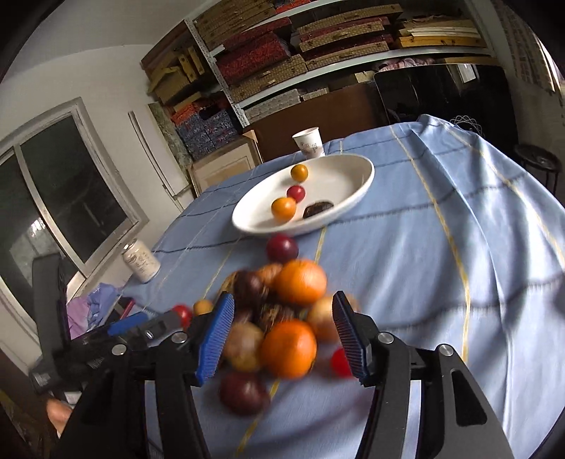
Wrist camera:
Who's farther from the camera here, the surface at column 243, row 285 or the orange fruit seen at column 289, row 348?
the surface at column 243, row 285
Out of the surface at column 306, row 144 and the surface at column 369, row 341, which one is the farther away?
the surface at column 306, row 144
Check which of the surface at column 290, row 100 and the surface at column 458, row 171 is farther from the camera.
the surface at column 290, row 100
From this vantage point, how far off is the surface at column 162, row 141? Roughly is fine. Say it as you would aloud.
one hundred forty-two centimetres
